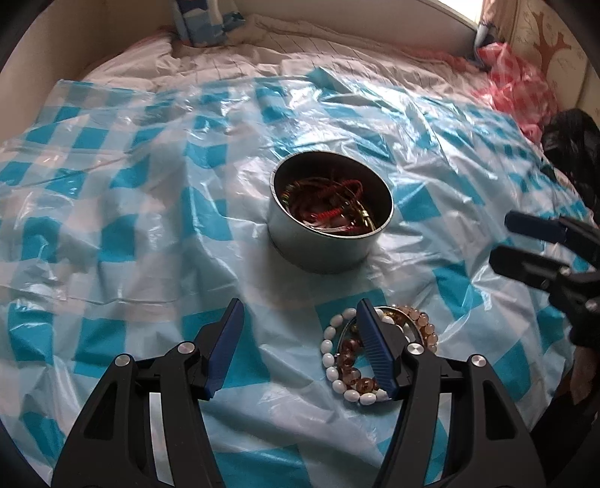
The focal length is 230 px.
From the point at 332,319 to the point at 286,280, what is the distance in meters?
0.045

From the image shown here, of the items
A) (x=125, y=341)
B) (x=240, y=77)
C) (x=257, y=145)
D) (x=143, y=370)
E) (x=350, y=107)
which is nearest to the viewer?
(x=143, y=370)

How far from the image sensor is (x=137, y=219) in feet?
0.599

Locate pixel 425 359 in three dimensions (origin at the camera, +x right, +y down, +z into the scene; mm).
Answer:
(45, 41, 66)

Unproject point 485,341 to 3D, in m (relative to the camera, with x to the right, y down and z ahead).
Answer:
(0.157, 0.081, 0.133)

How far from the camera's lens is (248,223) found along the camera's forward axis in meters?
0.196

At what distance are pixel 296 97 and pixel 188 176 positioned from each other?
29.7 cm

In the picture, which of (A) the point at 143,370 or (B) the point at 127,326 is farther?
(B) the point at 127,326

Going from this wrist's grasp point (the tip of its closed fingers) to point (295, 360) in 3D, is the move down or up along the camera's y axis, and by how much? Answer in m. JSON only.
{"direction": "down", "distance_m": 0.037}

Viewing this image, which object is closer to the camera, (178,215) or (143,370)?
(143,370)

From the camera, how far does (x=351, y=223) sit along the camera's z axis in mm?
189

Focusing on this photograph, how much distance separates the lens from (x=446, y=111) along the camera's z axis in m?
0.430

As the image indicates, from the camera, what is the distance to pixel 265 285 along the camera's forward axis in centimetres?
16.6

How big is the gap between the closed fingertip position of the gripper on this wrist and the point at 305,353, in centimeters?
3.8

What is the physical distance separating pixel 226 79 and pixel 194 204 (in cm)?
42.0

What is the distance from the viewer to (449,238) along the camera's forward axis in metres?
0.207

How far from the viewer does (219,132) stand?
0.937ft

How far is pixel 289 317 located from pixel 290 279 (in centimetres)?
3.1

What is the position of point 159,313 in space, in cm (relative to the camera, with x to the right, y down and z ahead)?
(-10.1, 5.1, 14.2)

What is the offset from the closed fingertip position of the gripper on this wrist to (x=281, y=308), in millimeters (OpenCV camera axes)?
(-11, 10, 29)

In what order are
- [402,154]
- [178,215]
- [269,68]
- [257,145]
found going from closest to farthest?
1. [178,215]
2. [257,145]
3. [402,154]
4. [269,68]

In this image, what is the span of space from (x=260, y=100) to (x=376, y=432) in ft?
1.563

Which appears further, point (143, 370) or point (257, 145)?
point (257, 145)

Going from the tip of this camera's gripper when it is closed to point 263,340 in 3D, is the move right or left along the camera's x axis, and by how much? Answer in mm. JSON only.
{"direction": "left", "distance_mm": 20}

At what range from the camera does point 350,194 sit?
0.657 feet

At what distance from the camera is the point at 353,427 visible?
9.9 centimetres

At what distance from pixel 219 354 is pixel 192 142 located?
10.42 inches
